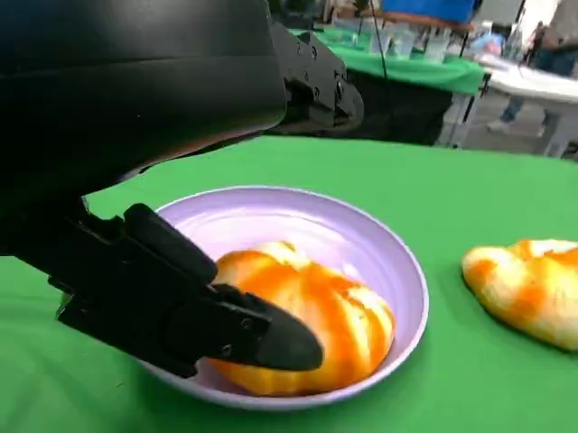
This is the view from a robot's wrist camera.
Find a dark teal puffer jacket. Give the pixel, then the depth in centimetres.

I can't see the dark teal puffer jacket here.

Depth reading at the spot at pixel (29, 295), in centimetres? Tell me briefly.

21.5 centimeters, roughly.

Locate any bread and estimate the distance from the camera (centimetres).

(343, 316), 16.7 centimeters

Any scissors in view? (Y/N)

N

Quick one: depth of the plate at (397, 262), in centimetres? Answer in a sentence.

Its depth is about 24.9 centimeters.

